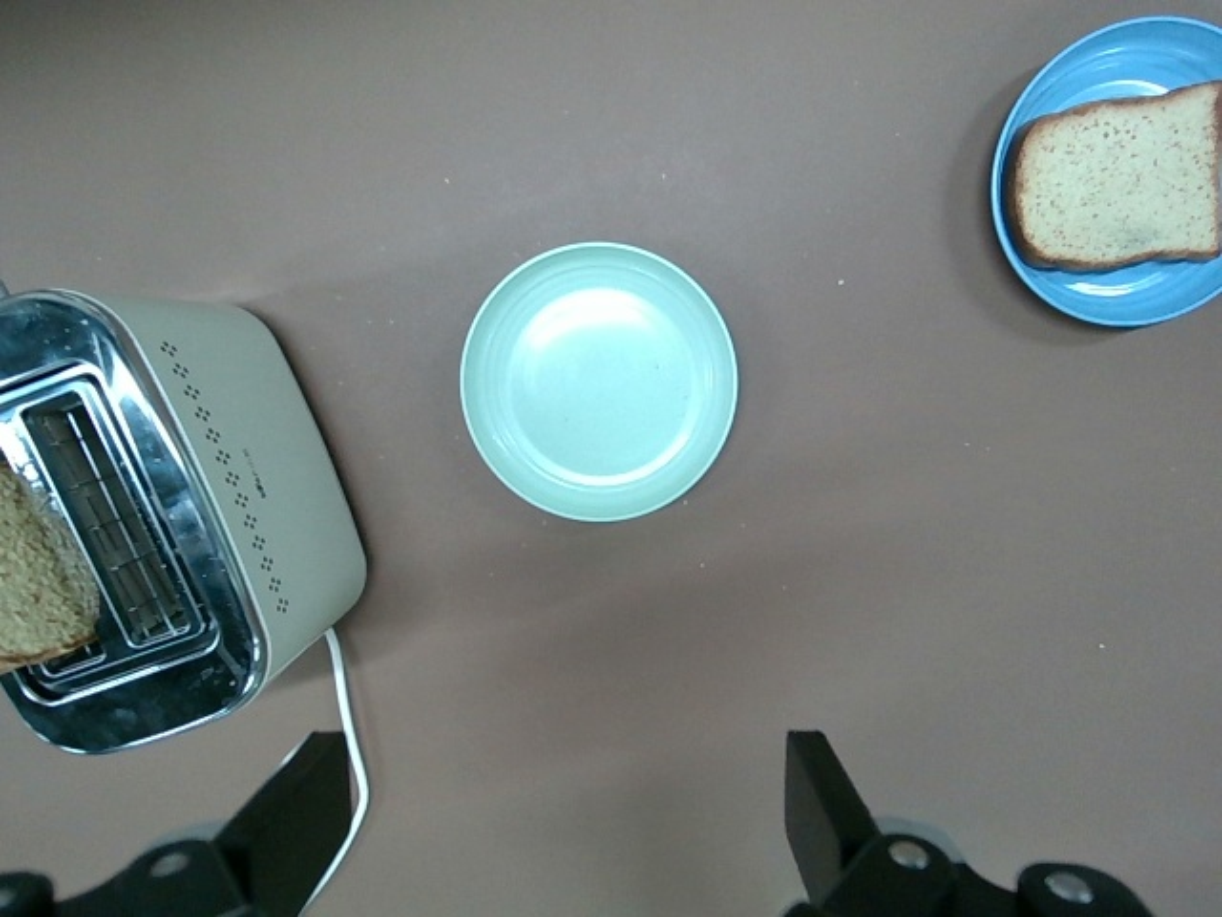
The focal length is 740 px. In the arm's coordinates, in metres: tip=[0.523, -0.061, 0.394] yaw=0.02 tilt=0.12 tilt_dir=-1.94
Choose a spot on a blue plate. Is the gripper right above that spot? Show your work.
Blue plate: pixel (600, 373)
Spot straight below the gripper: (626, 446)
Gap right in the image ≈ -0.018 m
Gap up in the image ≈ 0.053 m
Image right, in the arm's axes = (cos(yaw), sin(yaw)) = (cos(0.02), sin(0.02)) = (1.000, 0.020)
Image up, in the arm's axes = (-sin(yaw), cos(yaw)) = (-0.020, 1.000)
Move = gap right × image right + gap up × image up = -0.018 × (1.000, 0.020) + 0.053 × (-0.020, 1.000) = (-0.019, 0.053) m
Target = tip + move = (0.523, -0.061) + (-0.019, 0.053) = (0.504, -0.008) m
Distance to move = √((-0.019)² + 0.053²) = 0.056 m
Lined up (within 0.02 m)? 0.056 ≥ 0.02, so no
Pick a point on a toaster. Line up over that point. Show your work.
Toaster: pixel (159, 425)
Spot straight below the gripper: (626, 446)
Gap right in the image ≈ -0.237 m
Gap up in the image ≈ 0.045 m
Image right, in the arm's axes = (cos(yaw), sin(yaw)) = (cos(0.02), sin(0.02)) = (1.000, 0.020)
Image up, in the arm's axes = (-sin(yaw), cos(yaw)) = (-0.020, 1.000)
Move = gap right × image right + gap up × image up = -0.237 × (1.000, 0.020) + 0.045 × (-0.020, 1.000) = (-0.238, 0.040) m
Target = tip + move = (0.523, -0.061) + (-0.238, 0.040) = (0.285, -0.021) m
Distance to move = √((-0.238)² + 0.040²) = 0.241 m
Lined up to begin with (within 0.02 m)? 0.241 ≥ 0.02, so no
